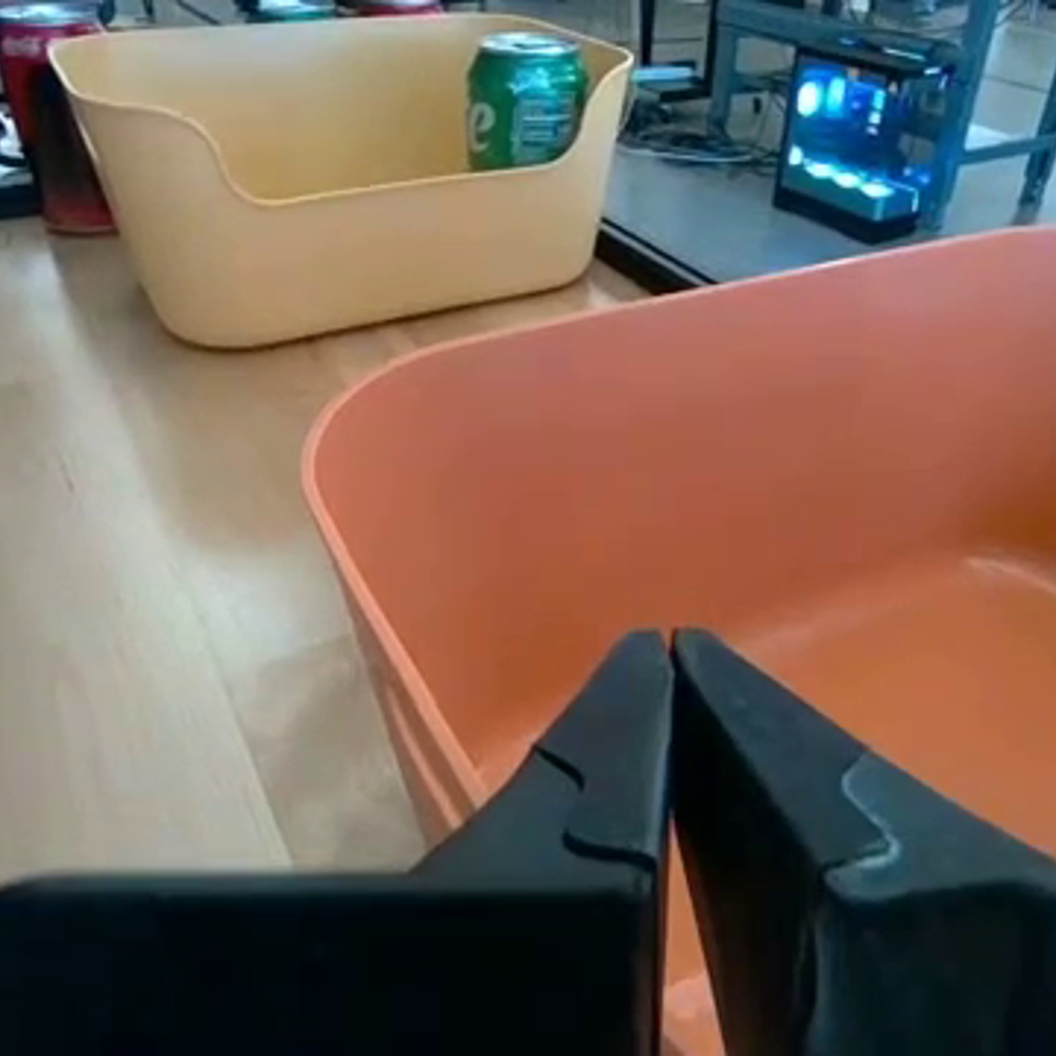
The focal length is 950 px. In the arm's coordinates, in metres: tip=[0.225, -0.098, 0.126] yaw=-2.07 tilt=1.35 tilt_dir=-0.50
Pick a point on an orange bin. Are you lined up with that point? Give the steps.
Orange bin: at (1051, 558)
Spot straight below the gripper: below the image
Error right in the image ≈ 0.160 m
Error up in the image ≈ 0.192 m
Image right, in the arm's axes = (cos(yaw), sin(yaw)) = (cos(-2.07), sin(-2.07)) = (-0.479, -0.878)
Image up, in the arm's axes = (-sin(yaw), cos(yaw)) = (0.878, -0.479)
Move = error right × image right + error up × image up = 0.160 × (-0.479, -0.878) + 0.192 × (0.878, -0.479) = (0.092, -0.232) m
Target = tip + move = (0.225, -0.098) + (0.092, -0.232) = (0.317, -0.330) m
Distance to move = √(0.092² + (-0.232)²) = 0.250 m
Lined up (within 0.02 m)? 0.250 ≥ 0.02, so no
